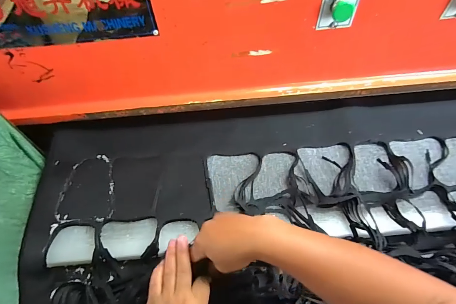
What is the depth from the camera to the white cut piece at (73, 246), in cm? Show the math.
Edges: (48, 247), (94, 247)
Actual span across the view ≈ 8.8 cm
Apparent span = 94 - 48 = 46 px
Focal length ≈ 280 px
Distance from the camera = focal length × actual span / apparent span = 280 × 8.8 / 46 = 53.6 cm
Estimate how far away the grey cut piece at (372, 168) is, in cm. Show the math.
Edges: (375, 144), (375, 191)
Actual span across the view ≈ 9.7 cm
Apparent span = 191 - 144 = 47 px
Distance from the camera = focal length × actual span / apparent span = 280 × 9.7 / 47 = 57.8 cm
